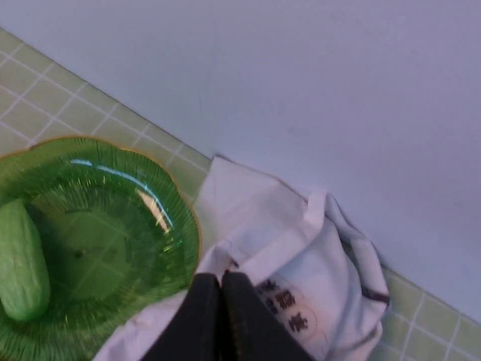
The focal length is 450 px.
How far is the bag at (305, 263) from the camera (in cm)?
48.2
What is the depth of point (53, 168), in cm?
50.3
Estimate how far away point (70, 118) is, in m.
0.556
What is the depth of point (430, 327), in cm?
51.9
